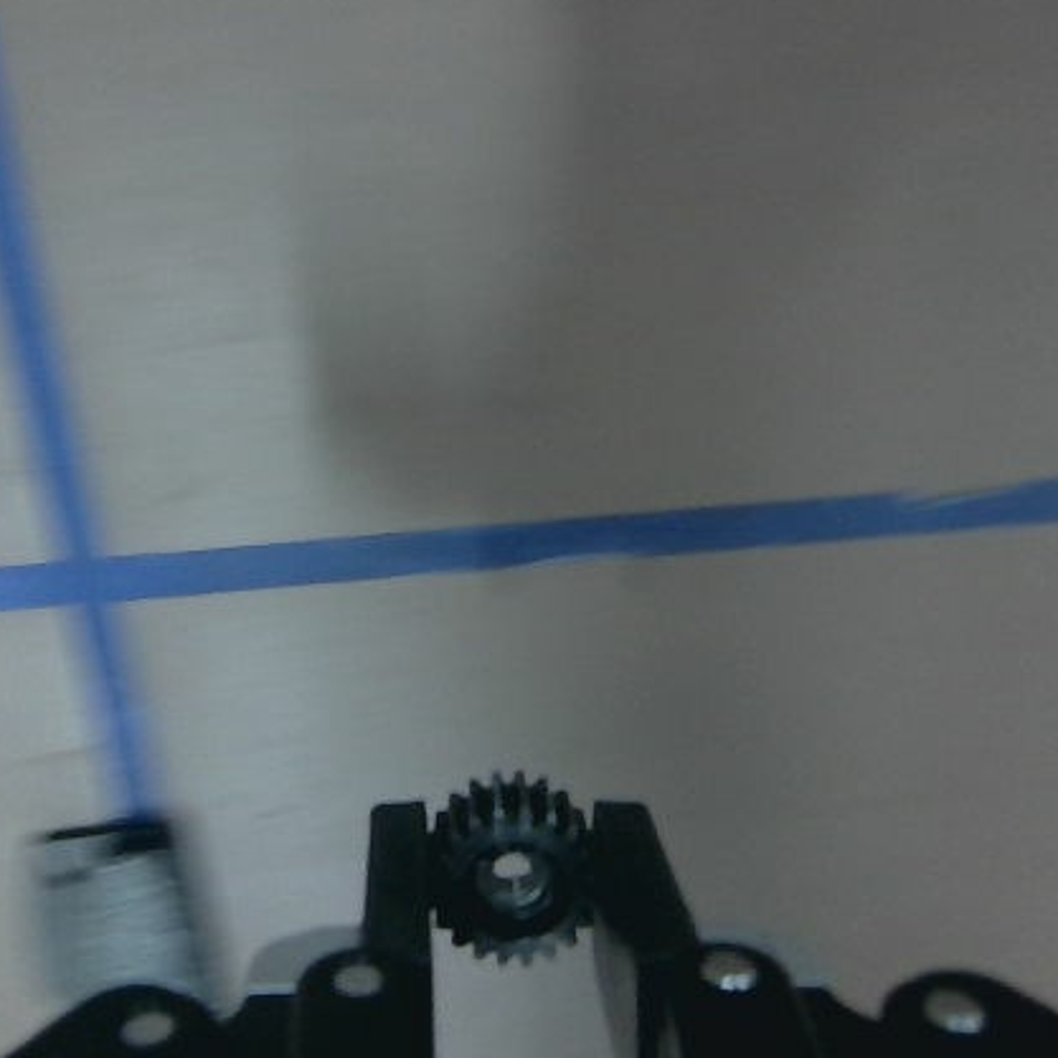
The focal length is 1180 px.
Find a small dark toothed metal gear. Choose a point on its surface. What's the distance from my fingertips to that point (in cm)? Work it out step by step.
Where the fingertips would meet: pixel (509, 875), depth ≈ 16.0 cm
Small dark toothed metal gear: pixel (508, 841), depth ≈ 14.6 cm
Forward = object depth − fingertip depth = 14.6 − 16.0 = -1.4 cm
Right of the fingertips ≈ -0.1 cm
Down from the fingertips ≈ -0.9 cm
Total distance = √(forward² + right² + down²) = √((-1.4)² + (-0.1)² + (-0.9)²) = 1.7 cm
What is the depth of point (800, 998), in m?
0.108
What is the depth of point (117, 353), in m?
0.245
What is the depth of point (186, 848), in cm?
27.1
